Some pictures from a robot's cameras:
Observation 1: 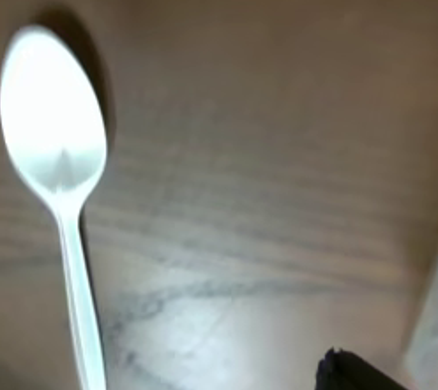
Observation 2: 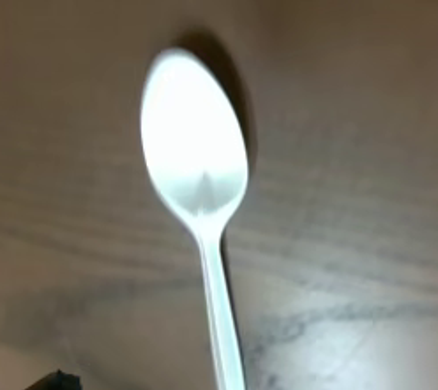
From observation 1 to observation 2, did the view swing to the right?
no
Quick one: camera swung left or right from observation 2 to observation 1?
right
